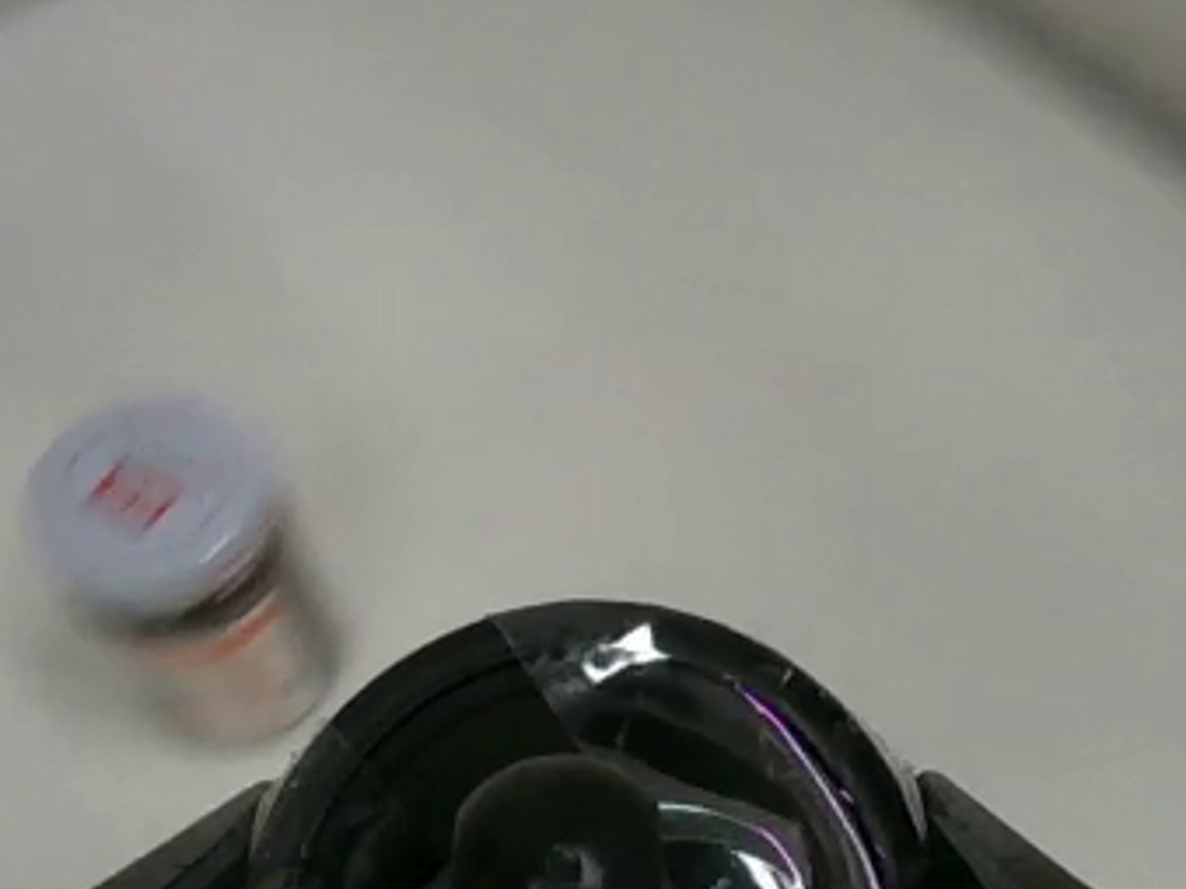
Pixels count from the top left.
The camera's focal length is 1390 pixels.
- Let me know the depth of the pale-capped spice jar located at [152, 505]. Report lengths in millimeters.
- approximately 320 millimetres
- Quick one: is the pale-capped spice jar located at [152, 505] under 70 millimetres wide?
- yes
